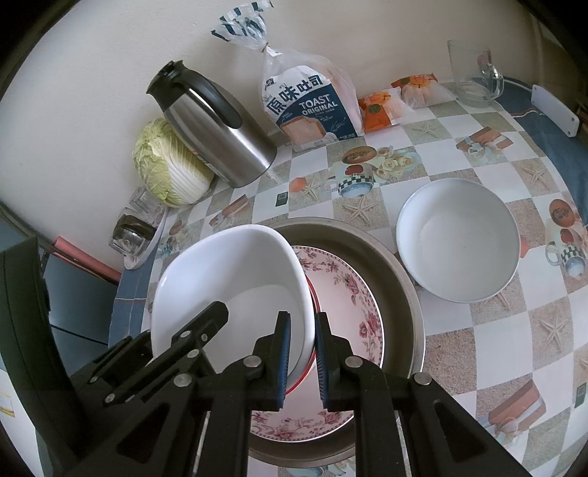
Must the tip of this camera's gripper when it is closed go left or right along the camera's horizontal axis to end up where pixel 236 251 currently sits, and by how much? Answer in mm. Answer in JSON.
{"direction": "left", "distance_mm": 46}

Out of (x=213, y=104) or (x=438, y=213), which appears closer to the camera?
(x=438, y=213)

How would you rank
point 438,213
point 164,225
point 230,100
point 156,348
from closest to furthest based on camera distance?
point 156,348
point 438,213
point 230,100
point 164,225

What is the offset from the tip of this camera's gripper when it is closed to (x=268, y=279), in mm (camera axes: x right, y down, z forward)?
(-24, -20, 47)

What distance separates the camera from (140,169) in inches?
13.87

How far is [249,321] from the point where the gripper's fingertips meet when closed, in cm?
6.2

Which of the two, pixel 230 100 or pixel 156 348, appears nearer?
pixel 156 348

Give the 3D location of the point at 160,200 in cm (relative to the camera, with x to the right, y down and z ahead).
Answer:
(-30.0, -12.8, 41.5)

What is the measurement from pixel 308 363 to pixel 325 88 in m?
0.317

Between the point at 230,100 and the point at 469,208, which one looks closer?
the point at 469,208

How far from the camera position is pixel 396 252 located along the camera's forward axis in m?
0.222

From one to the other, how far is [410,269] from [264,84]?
32.0 centimetres

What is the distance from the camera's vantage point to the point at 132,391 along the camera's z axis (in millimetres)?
71

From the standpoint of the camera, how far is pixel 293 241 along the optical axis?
0.750 ft

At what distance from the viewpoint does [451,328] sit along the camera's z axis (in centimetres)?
16.5

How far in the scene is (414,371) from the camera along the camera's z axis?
5.00 inches

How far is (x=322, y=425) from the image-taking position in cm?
14.2

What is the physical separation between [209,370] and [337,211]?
0.239 metres

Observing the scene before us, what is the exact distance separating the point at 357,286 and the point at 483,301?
0.130 metres

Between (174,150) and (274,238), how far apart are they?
374 mm

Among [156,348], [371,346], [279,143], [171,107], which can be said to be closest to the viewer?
[156,348]

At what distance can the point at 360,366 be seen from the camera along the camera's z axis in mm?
76

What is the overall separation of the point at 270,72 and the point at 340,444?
43.8cm

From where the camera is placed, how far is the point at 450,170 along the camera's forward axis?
0.222 metres

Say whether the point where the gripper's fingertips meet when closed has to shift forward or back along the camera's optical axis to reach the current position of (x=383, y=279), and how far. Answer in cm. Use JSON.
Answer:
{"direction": "forward", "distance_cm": 3.9}

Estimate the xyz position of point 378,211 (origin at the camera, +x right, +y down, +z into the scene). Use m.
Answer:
(0.095, -0.055, 0.252)

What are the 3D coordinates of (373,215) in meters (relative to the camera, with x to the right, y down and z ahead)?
(0.089, -0.051, 0.254)
